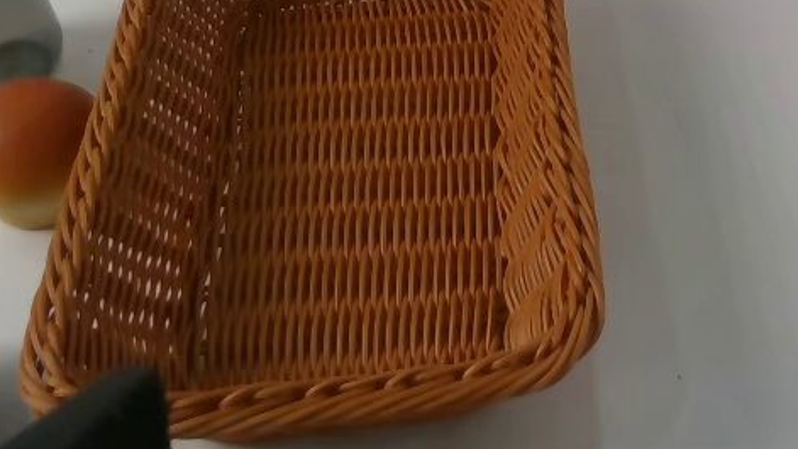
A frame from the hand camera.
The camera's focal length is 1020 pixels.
Query: Is the fruit near column 31, row 148 leftward or rightward of the gripper?
Result: left
Query: Determine if the end effector, advanced 50 cm along its pointing direction, would still be short of the fruit near column 31, row 148. (yes/no)
Result: no
